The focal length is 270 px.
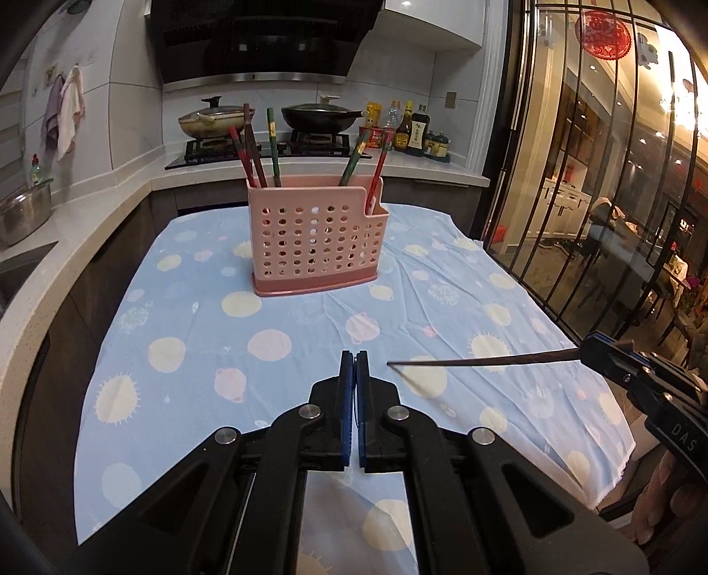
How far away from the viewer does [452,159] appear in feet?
4.02

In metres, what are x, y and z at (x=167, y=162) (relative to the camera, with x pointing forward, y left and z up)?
(0.805, 0.739, 0.495)

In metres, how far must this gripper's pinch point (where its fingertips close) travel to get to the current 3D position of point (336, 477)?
0.13

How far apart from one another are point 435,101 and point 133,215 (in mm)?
1534

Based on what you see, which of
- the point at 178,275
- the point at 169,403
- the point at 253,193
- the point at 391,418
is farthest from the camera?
the point at 178,275

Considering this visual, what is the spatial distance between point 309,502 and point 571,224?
4240mm

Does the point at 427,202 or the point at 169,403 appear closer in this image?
the point at 169,403

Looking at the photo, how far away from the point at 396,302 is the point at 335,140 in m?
0.93

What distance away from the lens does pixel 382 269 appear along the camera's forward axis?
1.438ft

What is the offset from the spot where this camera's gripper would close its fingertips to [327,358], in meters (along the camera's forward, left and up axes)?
(0.152, 0.029, -0.041)

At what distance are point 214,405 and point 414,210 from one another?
0.62 meters

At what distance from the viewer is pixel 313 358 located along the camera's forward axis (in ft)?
0.92

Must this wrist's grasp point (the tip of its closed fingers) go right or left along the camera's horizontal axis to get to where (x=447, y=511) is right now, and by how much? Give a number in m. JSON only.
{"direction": "right", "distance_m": 0.020}

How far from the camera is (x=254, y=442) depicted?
6.9cm

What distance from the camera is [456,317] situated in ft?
1.19

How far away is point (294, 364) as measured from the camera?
0.887 ft

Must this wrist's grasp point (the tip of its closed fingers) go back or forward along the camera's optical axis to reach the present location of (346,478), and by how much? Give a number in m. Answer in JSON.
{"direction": "forward", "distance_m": 0.051}

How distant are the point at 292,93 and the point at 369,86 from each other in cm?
41.0

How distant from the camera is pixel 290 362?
0.892ft

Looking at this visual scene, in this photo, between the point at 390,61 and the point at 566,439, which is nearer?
the point at 566,439

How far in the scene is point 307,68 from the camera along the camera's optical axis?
952mm

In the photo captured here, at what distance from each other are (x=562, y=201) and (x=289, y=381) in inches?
146.16

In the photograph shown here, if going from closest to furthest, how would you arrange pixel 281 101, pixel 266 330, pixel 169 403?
1. pixel 169 403
2. pixel 266 330
3. pixel 281 101

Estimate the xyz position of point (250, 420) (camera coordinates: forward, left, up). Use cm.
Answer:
(21.1, 9.4, -12.0)

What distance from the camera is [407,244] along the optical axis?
52.6 centimetres

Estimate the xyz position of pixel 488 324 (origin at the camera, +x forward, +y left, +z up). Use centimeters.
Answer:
(35.9, -19.4, -5.4)

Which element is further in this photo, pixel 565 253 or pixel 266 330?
pixel 565 253
